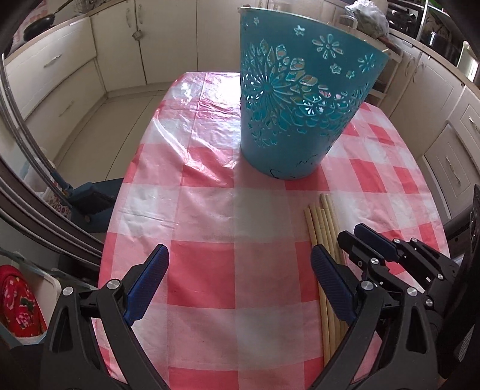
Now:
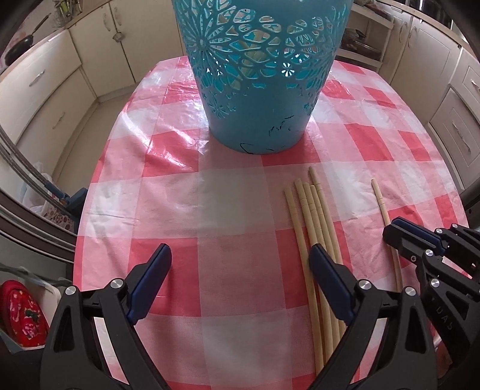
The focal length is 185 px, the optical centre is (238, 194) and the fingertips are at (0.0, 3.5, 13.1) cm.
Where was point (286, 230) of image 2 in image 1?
[303, 242]
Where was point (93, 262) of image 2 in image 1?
[126, 259]
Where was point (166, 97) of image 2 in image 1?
[198, 112]
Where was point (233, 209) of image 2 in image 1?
[262, 223]
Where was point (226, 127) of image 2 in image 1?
[262, 155]
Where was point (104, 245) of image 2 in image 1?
[140, 244]
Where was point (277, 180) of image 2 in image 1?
[296, 202]
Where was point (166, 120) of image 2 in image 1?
[199, 135]
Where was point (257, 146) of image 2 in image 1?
[283, 173]
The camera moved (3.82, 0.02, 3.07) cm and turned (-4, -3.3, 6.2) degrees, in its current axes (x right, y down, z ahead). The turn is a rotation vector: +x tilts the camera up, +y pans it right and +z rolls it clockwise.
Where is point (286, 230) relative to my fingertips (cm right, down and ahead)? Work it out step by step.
Match in image 1: (303, 242)
Lens distortion: too large to triangulate
Estimated depth ≈ 12.8 cm
Right of the camera = (x - centre x) * depth / focal length = (286 - 238) * 12.8 / 185 = 3.3 cm
Down from the camera = (y - centre y) * depth / focal length = (230 - 194) * 12.8 / 185 = 2.5 cm
From the fingertips = (right, down, depth) - fingertips = (3.3, 2.5, 12.8) - (0.0, 3.5, 13.1) = (3.3, -1.0, -0.3) cm
Between the fingers? maybe
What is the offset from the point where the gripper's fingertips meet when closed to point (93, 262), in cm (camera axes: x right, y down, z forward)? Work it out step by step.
Match in image 1: (126, 259)
Lens distortion: too large to triangulate
Estimated depth ≈ 11.3 cm
Right of the camera ≈ -12.3 cm
Down from the camera ≈ 5.7 cm
From the fingertips = (right, down, depth) - fingertips = (-12.3, 5.7, 11.3) - (0.0, 3.5, 13.1) = (-12.3, 2.2, -1.8) cm
Between the fingers? no
